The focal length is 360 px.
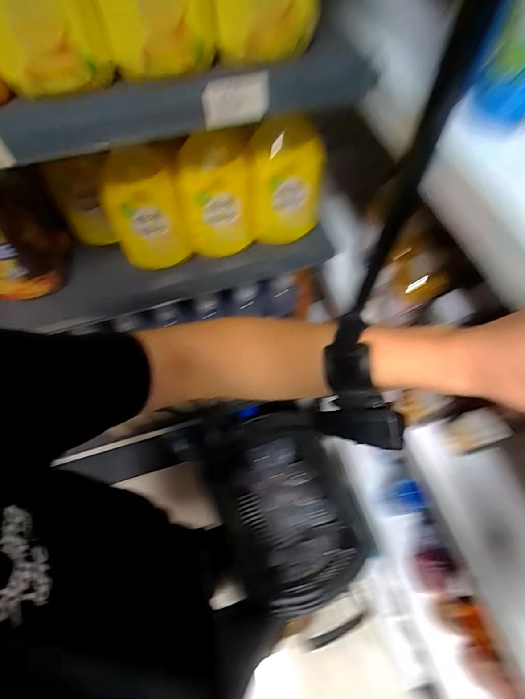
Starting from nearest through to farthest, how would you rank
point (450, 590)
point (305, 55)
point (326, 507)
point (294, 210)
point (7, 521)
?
point (7, 521)
point (305, 55)
point (294, 210)
point (450, 590)
point (326, 507)

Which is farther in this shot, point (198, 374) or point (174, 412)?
point (174, 412)

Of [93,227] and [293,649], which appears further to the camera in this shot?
[293,649]

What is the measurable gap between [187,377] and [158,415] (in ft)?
2.45

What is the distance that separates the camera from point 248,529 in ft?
3.65

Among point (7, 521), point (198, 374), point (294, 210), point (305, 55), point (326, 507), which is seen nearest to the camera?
point (7, 521)

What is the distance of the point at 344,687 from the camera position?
108.3cm

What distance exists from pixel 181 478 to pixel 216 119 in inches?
41.30

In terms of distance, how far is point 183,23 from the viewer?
313 millimetres

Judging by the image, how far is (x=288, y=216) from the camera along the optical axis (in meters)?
0.52

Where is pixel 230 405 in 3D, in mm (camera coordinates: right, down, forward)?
(-91, 162, 1017)

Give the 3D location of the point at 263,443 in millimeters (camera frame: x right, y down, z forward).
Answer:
(2, 313, 1178)

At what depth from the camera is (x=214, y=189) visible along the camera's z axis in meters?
0.44

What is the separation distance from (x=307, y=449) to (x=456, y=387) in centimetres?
97.2

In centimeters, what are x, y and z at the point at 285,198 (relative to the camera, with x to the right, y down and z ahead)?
(3.0, -20.4, 48.1)

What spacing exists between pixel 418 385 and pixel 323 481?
38.08 inches

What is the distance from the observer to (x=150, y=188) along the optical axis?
419 millimetres

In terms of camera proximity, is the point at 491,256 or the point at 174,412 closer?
the point at 491,256

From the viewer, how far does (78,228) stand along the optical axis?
0.53m

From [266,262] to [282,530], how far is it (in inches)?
35.23

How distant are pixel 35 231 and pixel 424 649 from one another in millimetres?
1347

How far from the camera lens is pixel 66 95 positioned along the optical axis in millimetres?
315

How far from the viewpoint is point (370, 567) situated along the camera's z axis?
115.5 cm
